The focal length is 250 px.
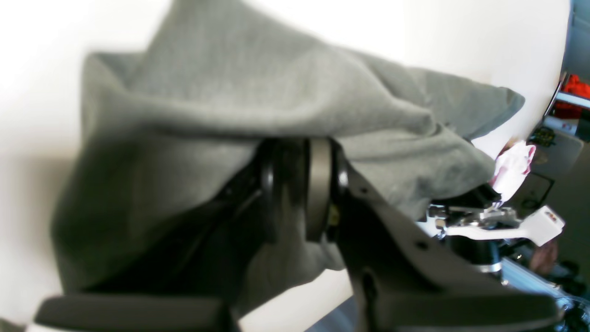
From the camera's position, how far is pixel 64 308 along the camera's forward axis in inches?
1.56

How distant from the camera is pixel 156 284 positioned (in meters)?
0.052

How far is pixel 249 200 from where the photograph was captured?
0.086 metres

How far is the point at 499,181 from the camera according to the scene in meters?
0.774

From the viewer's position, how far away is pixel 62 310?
1.56 inches
